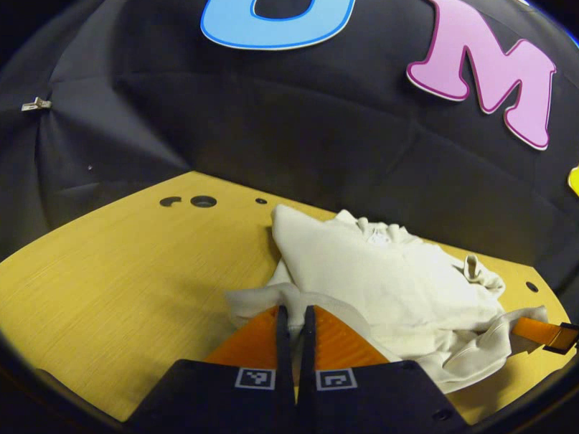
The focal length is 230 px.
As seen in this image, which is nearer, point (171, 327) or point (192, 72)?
point (171, 327)

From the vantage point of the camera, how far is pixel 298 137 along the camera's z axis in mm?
396

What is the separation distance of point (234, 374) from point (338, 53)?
0.425 meters

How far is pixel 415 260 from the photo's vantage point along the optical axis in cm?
33.6

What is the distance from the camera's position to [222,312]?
214 mm

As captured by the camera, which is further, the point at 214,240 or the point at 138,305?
the point at 214,240

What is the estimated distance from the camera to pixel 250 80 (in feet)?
1.106

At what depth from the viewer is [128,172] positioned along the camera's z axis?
484 mm

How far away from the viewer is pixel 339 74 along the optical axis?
0.297 meters

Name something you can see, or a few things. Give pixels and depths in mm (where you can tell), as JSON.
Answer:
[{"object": "garment", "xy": [387, 282]}, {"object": "bench", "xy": [114, 282], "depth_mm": 201}]

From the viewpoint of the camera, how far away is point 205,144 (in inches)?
18.09

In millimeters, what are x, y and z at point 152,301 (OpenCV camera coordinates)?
(-147, 104, 199)

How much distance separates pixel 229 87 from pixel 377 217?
420 millimetres

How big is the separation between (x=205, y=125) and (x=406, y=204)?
17.91 inches

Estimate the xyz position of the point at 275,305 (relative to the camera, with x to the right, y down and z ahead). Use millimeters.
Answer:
(-9, 64, 136)

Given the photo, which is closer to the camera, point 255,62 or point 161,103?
point 255,62

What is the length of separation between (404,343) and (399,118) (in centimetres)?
37.1

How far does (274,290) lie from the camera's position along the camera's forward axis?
144 millimetres
